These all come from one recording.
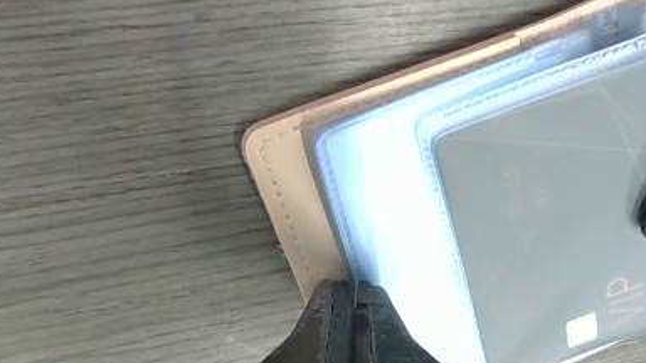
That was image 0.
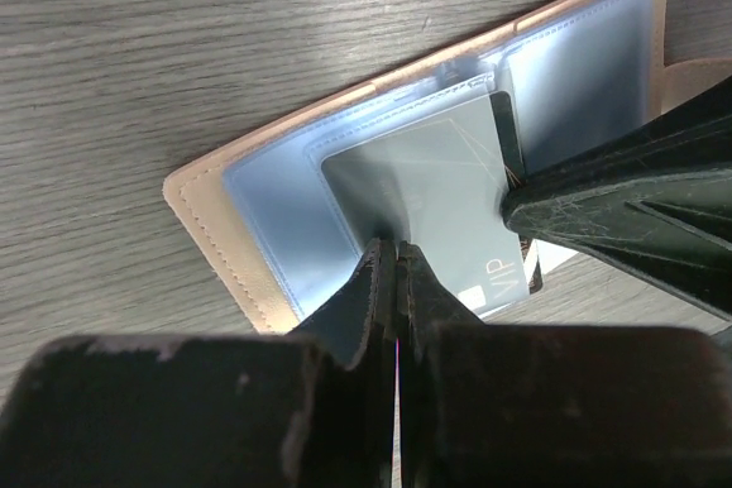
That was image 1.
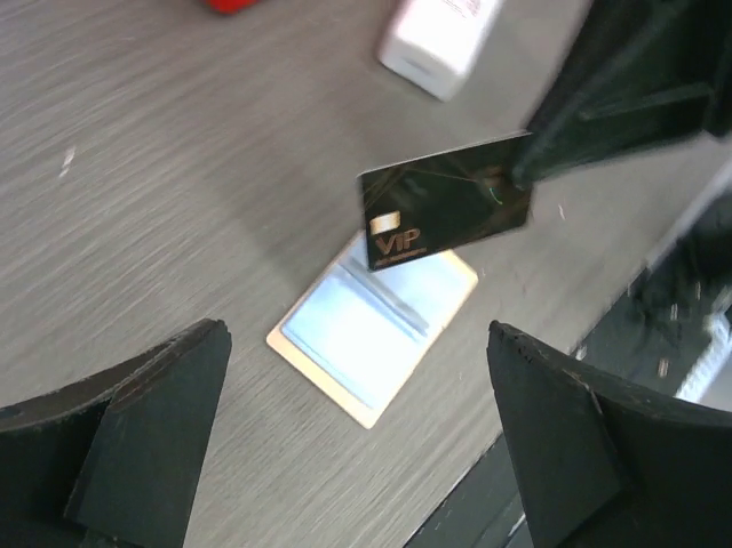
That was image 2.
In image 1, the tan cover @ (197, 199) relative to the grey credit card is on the left.
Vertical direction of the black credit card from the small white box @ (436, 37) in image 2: down
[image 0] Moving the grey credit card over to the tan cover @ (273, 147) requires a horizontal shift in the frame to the left.
